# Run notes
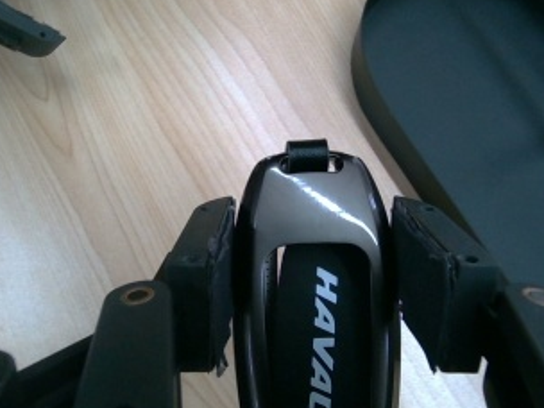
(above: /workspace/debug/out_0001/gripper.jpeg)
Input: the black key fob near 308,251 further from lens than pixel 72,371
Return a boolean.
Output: true
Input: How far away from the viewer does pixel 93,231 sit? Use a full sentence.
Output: Judging by eye, pixel 93,231 is 8.7 in from the camera.
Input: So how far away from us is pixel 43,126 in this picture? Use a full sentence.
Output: The estimated depth of pixel 43,126 from the camera is 9.2 in.
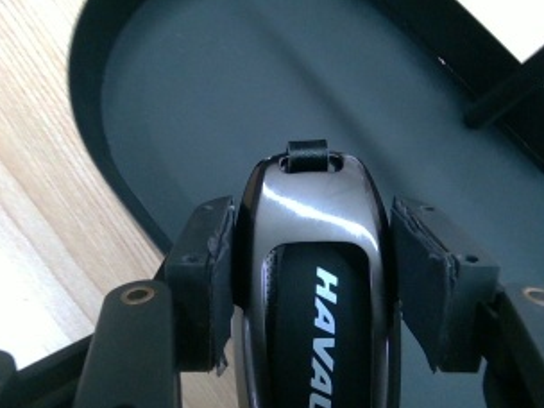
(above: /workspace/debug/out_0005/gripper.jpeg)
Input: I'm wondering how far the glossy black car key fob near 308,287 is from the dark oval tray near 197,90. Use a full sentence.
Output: The dark oval tray near 197,90 and the glossy black car key fob near 308,287 are 5.0 in apart.
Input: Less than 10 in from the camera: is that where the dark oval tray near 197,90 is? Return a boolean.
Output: true
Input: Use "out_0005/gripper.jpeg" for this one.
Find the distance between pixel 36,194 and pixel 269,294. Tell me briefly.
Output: As the crow flies, pixel 36,194 to pixel 269,294 is 5.3 in.
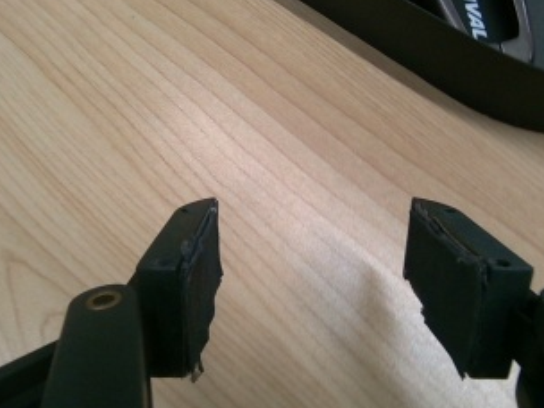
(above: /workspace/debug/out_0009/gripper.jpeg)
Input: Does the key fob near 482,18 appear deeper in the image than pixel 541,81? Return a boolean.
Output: true
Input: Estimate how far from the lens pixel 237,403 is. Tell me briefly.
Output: Looking through the camera, pixel 237,403 is about 4.8 in away.
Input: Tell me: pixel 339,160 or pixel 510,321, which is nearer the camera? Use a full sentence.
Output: Of pixel 510,321 and pixel 339,160, the one nearer the lens is pixel 510,321.
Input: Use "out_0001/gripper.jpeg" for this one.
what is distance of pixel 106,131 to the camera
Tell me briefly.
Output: Measured from the camera, pixel 106,131 is 9.2 in away.
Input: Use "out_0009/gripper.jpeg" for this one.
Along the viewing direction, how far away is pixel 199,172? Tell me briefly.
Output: Pixel 199,172 lies at roughly 6.0 in from the camera.
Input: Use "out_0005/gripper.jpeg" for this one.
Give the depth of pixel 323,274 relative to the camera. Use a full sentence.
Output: Seen from the camera, pixel 323,274 lies at a depth of 3.4 in.
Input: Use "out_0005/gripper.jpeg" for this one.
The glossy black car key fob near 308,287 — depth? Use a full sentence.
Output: Looking through the camera, the glossy black car key fob near 308,287 is about 3.4 in away.
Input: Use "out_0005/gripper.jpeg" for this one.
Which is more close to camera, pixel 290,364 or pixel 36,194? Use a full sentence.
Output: When pixel 290,364 and pixel 36,194 are compared by distance to the camera, the closer is pixel 290,364.
